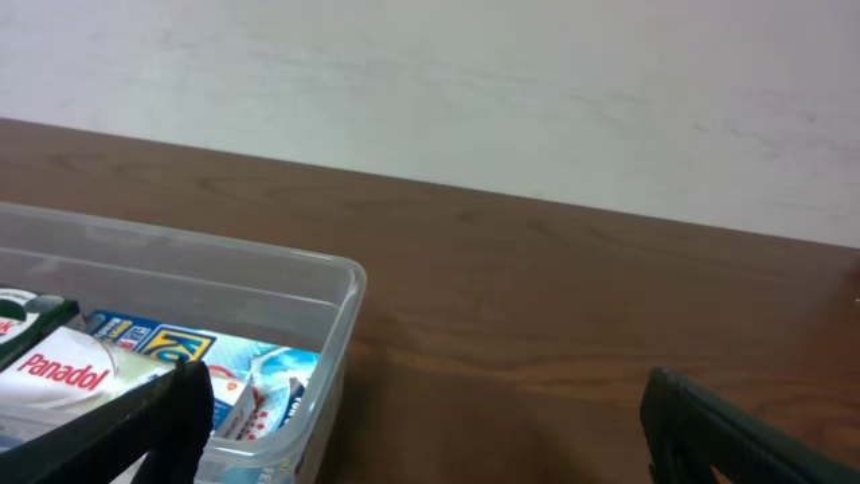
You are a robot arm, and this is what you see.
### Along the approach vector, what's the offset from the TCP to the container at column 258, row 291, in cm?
around 16.5 cm

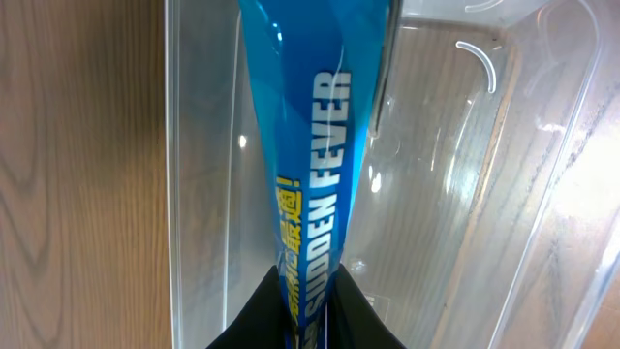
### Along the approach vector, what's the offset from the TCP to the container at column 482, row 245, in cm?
around 7.5 cm

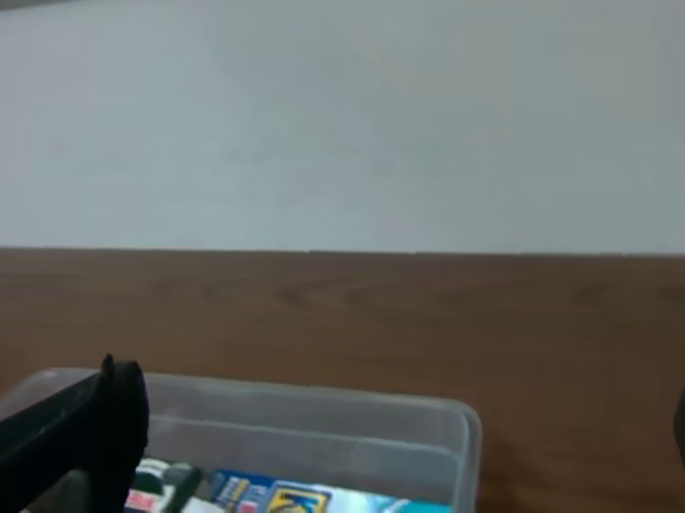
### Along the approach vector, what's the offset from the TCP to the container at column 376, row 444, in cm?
around 16.1 cm

